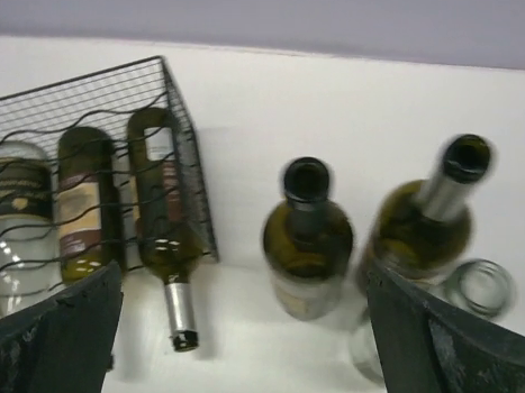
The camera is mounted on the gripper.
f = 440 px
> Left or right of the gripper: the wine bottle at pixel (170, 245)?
left
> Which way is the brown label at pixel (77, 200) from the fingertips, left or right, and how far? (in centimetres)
left by 20.0 cm
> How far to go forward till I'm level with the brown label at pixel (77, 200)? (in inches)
10.1 in
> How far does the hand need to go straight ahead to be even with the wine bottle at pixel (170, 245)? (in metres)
0.208 m
